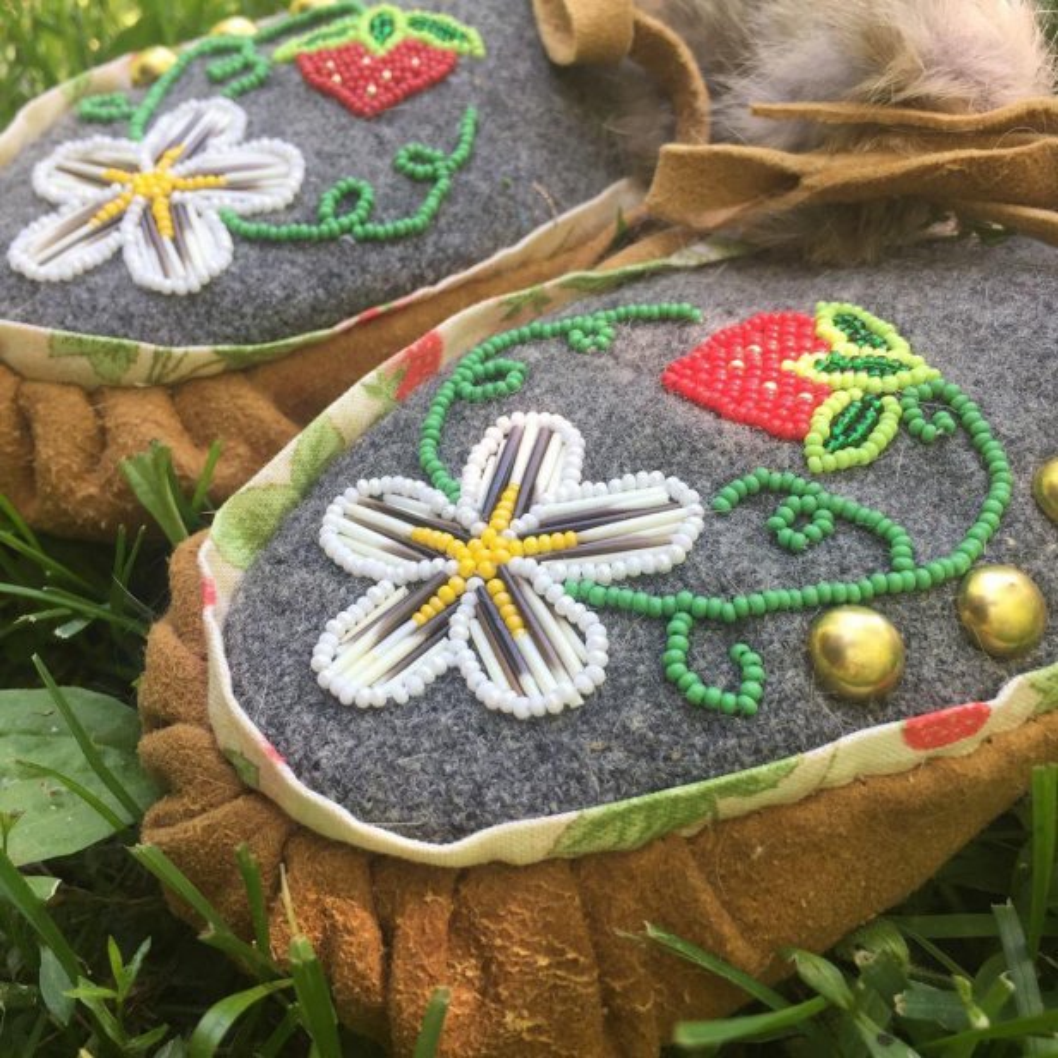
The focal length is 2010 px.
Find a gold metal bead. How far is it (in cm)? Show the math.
Location: (856, 653)
Edges: (820, 617), (893, 687)
Apparent size = √((893 − 820)² + (687 − 617)²) = 101 px
Real size ≈ 1.1 cm
Depth = focal length × real size ÷ apparent size = 2010 × 1.1 ÷ 101 = 21.9 cm
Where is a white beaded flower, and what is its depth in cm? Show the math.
Location: (495, 571)
Edges: (313, 653), (687, 488)
Apparent size = √((687 − 313)² + (653 − 488)²) = 409 px
Real size ≈ 4.6 cm
Depth = focal length × real size ÷ apparent size = 2010 × 4.6 ÷ 409 = 22.6 cm
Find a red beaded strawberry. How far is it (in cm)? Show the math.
Location: (809, 382)
Edges: (672, 364), (954, 423)
Apparent size = √((954 − 672)² + (423 − 364)²) = 288 px
Real size ≈ 3.4 cm
Depth = focal length × real size ÷ apparent size = 2010 × 3.4 ÷ 288 = 23.7 cm
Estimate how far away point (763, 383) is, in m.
0.240
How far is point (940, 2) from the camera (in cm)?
26.0
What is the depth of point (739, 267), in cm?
27.2
